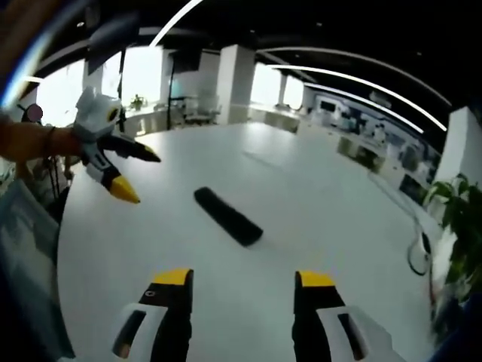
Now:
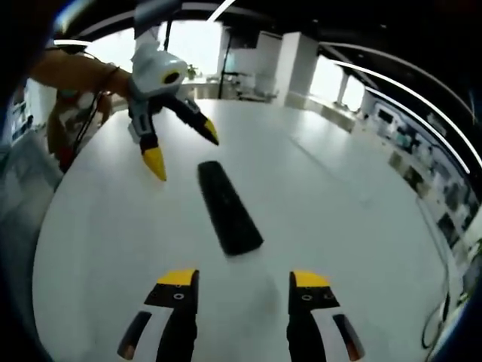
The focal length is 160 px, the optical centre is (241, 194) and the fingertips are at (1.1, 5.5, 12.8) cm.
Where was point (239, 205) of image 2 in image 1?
[235, 212]
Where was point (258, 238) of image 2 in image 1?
[258, 230]
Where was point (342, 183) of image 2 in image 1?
[299, 178]
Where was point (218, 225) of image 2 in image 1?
[227, 228]
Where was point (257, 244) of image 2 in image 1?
[259, 234]
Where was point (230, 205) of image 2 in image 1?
[230, 211]
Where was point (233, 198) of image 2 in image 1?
[229, 207]
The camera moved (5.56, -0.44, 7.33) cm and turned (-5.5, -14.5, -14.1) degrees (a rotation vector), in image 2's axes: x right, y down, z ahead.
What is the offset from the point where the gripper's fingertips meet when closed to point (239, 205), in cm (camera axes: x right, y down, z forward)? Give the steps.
Match in image 1: (235, 212)
Lens distortion: small
Corrected for the turn = (235, 212) rotated by (5.5, 14.5, 14.1) degrees = (273, 200)
Disparity in x = 273 - 239 = 34 px
Pixels from centre = 273 - 241 = 32 px
Depth = (focal length * move right - pixels from centre * move ahead) / disparity = (160 * 5.56 - 32 * 7.33) / 34 = (889.6 - 234.56) / 34 = 655.04 / 34 = 19.3 cm
Right of the camera = (x - centre x) * depth / focal length = (239 - 241) * 19.3 / 160 = -0.2 cm
Down from the camera = (y - centre y) * depth / focal length = (205 - 194) * 19.3 / 160 = 1.3 cm
From the fingertips = (right, down, depth) - fingertips = (-0.2, 1.3, 19.3) - (1.1, 5.5, 12.8) = (-1.3, -4.2, 6.5) cm
Between the fingers? no
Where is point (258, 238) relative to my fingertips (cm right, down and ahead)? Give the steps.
Match in image 1: (258, 230)
Lens distortion: small
Corrected for the turn = (258, 230) rotated by (5.5, 14.5, 14.1) degrees = (292, 224)
Disparity in x = 292 - 258 = 34 px
Pixels from centre = 292 - 241 = 51 px
Depth = (focal length * move right - pixels from centre * move ahead) / disparity = (160 * 5.56 - 51 * 7.33) / 34 = (889.6 - 373.83) / 34 = 515.77 / 34 = 15.2 cm
Right of the camera = (x - centre x) * depth / focal length = (258 - 241) * 15.2 / 160 = 1.6 cm
Down from the camera = (y - centre y) * depth / focal length = (238 - 194) * 15.2 / 160 = 4.2 cm
From the fingertips = (right, down, depth) - fingertips = (1.6, 4.2, 15.2) - (1.1, 5.5, 12.8) = (0.5, -1.3, 2.4) cm
Between the fingers? no
